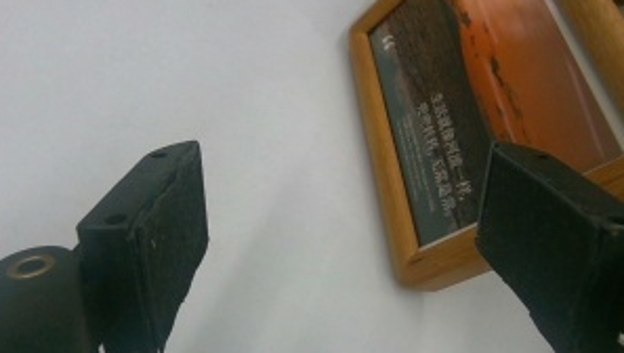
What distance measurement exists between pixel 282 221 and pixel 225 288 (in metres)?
0.043

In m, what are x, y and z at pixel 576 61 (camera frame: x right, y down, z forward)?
(0.107, -0.046, 0.185)

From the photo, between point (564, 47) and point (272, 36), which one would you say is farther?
point (272, 36)

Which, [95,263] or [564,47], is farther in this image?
[564,47]

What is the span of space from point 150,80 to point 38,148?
0.214 ft

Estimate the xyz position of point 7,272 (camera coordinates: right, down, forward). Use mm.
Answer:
(-48, 15, 72)

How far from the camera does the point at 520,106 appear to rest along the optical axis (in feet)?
0.655

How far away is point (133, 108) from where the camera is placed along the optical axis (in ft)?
0.758

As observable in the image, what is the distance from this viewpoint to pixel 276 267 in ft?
0.671

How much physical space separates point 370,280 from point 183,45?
168 millimetres

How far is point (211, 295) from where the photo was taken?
7.48 inches

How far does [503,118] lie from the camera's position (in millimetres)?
205

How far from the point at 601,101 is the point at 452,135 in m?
0.066

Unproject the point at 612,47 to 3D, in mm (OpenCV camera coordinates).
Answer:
(115, -49, 174)

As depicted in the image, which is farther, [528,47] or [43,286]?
[528,47]

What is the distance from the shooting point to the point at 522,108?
0.199m

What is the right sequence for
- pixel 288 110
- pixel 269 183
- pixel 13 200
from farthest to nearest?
pixel 288 110, pixel 269 183, pixel 13 200

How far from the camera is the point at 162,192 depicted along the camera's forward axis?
8.5cm

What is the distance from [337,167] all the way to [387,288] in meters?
0.070

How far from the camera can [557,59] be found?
7.52 inches

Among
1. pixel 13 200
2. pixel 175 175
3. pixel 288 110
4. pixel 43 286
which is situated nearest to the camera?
pixel 43 286

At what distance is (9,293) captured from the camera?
67mm

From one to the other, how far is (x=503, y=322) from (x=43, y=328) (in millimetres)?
213
